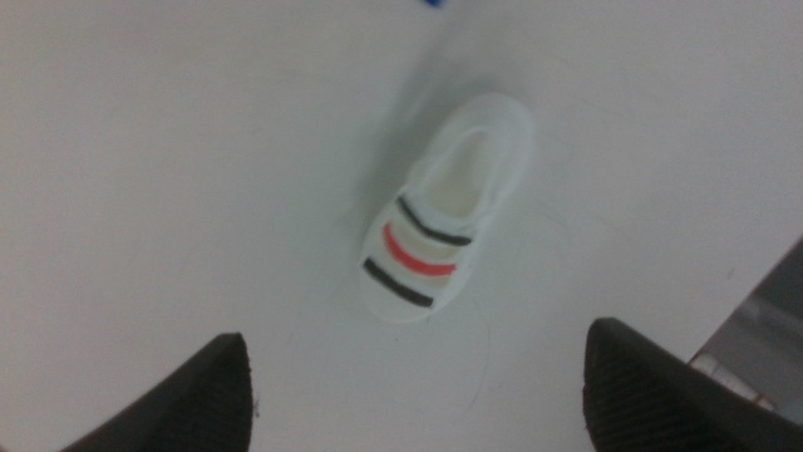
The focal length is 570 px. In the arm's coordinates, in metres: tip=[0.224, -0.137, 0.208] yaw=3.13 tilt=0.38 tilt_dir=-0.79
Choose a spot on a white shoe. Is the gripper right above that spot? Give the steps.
White shoe: at (439, 215)
Going straight down, the gripper lands at: (508, 238)
Error right in the picture ≈ -0.028 m
Error up in the picture ≈ 0.017 m
Picture right, in the arm's axes = (cos(yaw), sin(yaw)) = (cos(3.13), sin(3.13)) = (-1.000, 0.012)
Picture up, in the arm's axes = (-sin(yaw), cos(yaw)) = (-0.012, -1.000)
Move = error right × picture right + error up × picture up = -0.028 × (-1.000, 0.012) + 0.017 × (-0.012, -1.000) = (0.028, -0.017) m
New position = tip + move = (0.224, -0.137) + (0.028, -0.017) = (0.252, -0.154) m
Length of the move = √(0.028² + (-0.017)²) = 0.033 m
Lined up (within 0.02 m)? 0.033 ≥ 0.02, so no
